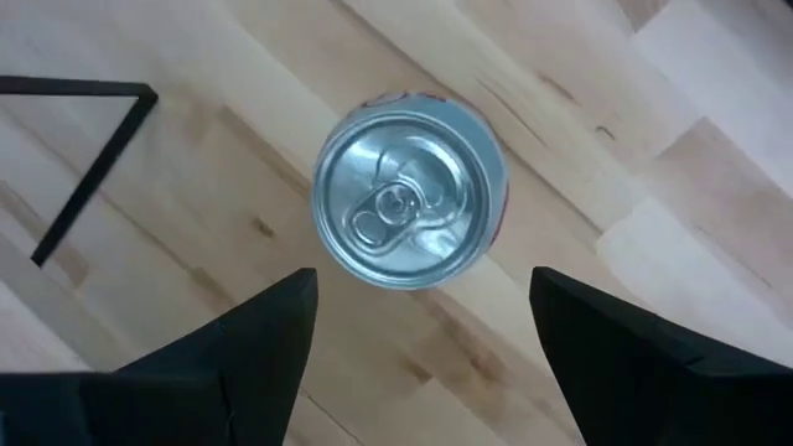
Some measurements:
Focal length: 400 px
Input: What width must the gripper clear to close on the silver can?
Output: Approximately 0.06m.
Input: Any idea how far the wooden tabletop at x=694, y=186 is from the silver can at x=409, y=200?
Output: Approximately 0.18m.
